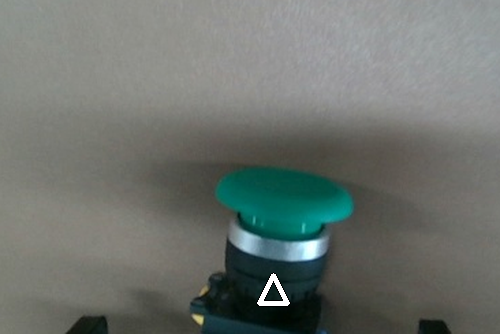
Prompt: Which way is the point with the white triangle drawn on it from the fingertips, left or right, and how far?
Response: It comes to 0.3 cm to the right.

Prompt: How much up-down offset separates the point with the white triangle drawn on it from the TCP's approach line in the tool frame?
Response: 2.0 cm up in the tool frame.

